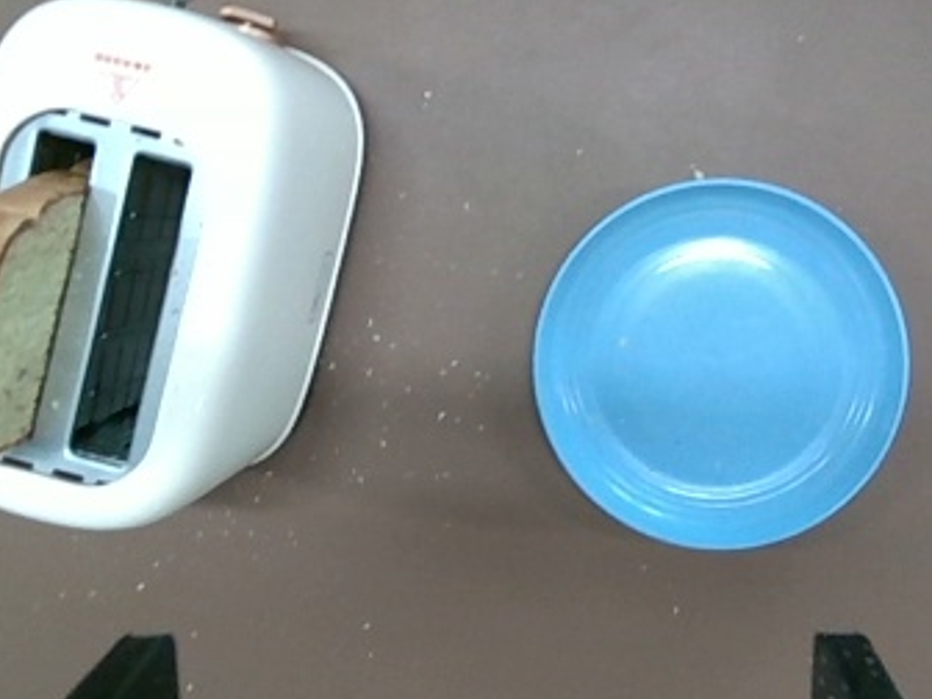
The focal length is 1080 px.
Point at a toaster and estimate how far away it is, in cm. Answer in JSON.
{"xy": [214, 140], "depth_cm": 43.3}
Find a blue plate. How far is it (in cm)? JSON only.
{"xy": [719, 342], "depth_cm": 58.5}
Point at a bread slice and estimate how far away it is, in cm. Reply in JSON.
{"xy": [12, 245], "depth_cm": 38.4}
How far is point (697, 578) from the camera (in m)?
0.599
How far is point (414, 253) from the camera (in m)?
0.595
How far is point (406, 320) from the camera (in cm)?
59.7
